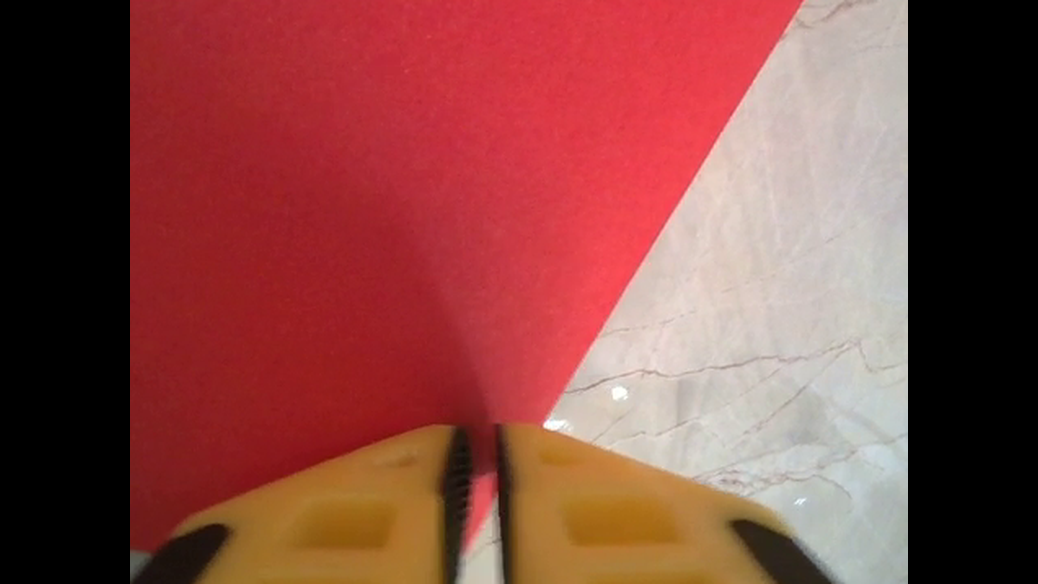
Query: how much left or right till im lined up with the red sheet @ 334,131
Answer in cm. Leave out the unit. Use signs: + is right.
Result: -1.5
